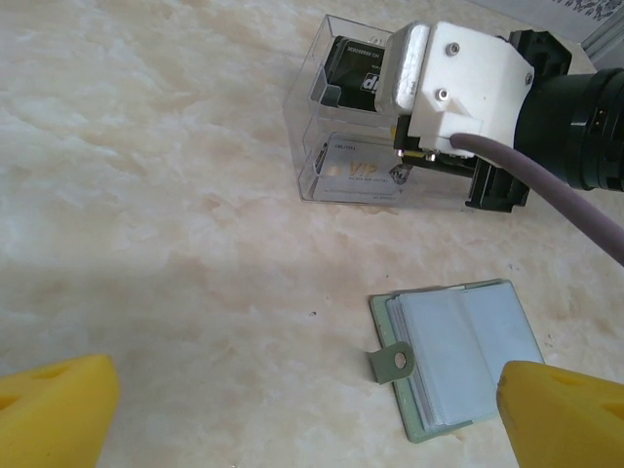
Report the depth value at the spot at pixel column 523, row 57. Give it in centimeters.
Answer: 19.9 cm
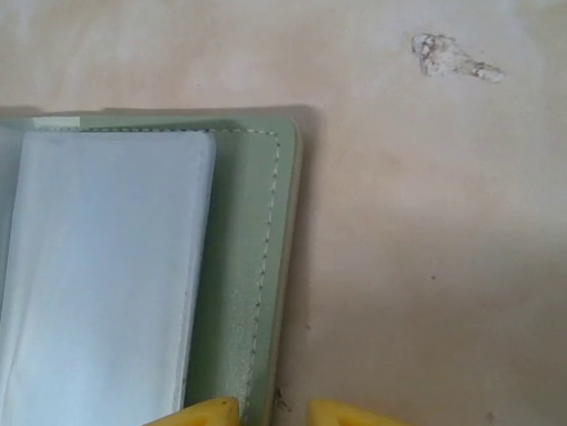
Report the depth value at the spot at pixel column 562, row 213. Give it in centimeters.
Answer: 7.8 cm
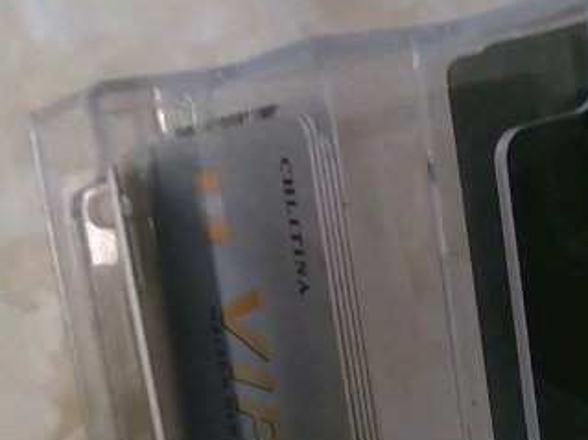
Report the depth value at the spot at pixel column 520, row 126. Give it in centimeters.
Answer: 9.8 cm
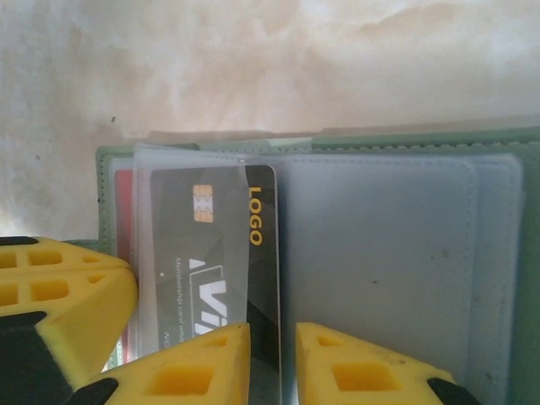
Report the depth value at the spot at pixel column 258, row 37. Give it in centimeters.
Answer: 10.4 cm
